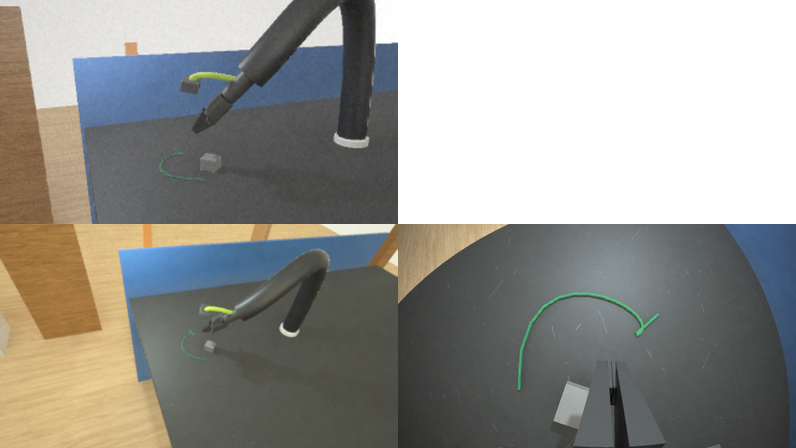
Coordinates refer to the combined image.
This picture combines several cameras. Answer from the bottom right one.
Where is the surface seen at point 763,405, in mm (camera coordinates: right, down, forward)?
(336, 141, 213)

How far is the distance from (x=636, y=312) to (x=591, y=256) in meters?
0.093

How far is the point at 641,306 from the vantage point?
205 millimetres

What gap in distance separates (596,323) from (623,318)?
0.033 metres

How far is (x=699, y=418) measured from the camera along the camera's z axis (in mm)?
194

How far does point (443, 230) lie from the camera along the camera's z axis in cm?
106.9

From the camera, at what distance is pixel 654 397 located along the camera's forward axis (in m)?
0.191

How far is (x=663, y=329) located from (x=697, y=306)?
7.2 cm

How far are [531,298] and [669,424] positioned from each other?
9.12 inches

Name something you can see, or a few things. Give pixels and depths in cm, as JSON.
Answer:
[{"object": "block", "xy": [571, 405], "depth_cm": 15.3}]

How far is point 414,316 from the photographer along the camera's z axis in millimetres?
163

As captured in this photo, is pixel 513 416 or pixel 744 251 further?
pixel 744 251

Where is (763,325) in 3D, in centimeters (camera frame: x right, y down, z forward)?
(34.3, -2.1, 23.7)

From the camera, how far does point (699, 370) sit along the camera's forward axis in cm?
20.3

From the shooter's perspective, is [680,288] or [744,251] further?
[744,251]

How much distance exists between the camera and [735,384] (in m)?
0.209

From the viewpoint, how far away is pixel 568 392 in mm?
154
